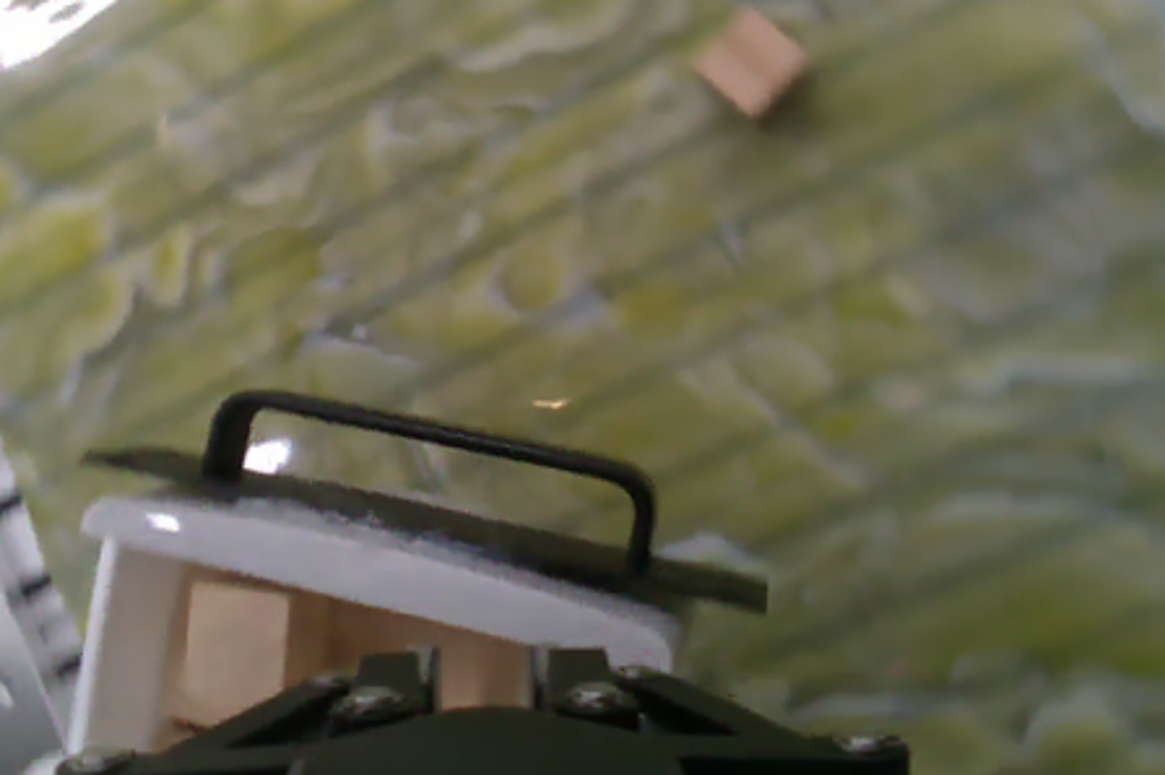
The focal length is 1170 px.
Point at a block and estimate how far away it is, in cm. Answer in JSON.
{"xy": [750, 63], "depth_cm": 44.0}
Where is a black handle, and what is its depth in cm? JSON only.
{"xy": [266, 401], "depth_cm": 35.3}
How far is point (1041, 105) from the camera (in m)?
0.441
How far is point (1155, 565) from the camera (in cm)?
43.1
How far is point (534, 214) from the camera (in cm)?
49.2
